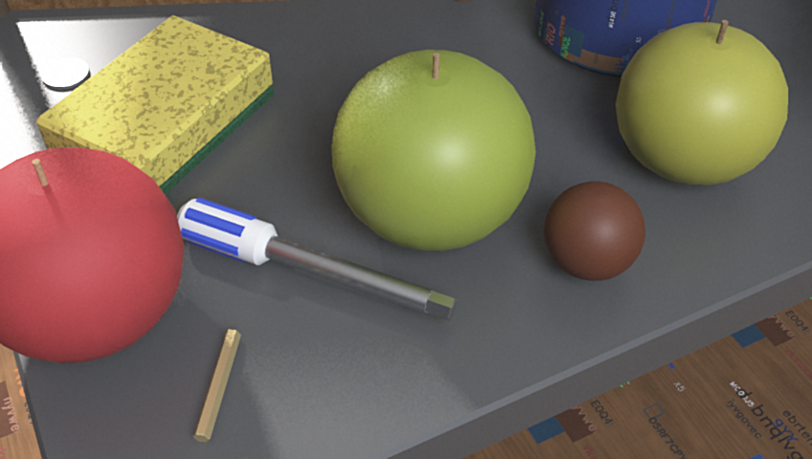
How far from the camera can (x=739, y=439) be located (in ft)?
3.679

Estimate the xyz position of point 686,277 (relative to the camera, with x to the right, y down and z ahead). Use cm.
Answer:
(11.5, 2.0, 38.6)

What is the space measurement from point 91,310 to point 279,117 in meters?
0.166

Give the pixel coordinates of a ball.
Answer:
(595, 230)

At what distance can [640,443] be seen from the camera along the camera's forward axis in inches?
44.00

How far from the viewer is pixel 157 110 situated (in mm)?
415

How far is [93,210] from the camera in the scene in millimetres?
315

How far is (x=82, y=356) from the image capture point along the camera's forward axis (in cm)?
33.0

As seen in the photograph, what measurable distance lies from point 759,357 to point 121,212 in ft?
3.449

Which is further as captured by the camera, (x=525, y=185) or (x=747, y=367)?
(x=747, y=367)

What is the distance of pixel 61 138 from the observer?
16.09 inches

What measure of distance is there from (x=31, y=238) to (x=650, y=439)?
946 millimetres

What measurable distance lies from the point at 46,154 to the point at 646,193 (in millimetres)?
249

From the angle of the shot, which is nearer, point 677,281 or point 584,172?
point 677,281

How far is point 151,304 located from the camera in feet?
1.086

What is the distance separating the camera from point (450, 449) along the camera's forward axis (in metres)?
0.351

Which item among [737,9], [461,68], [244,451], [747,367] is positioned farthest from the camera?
[747,367]

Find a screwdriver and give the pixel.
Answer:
(265, 246)

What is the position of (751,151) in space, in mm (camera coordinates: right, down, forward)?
(141, -32, 385)
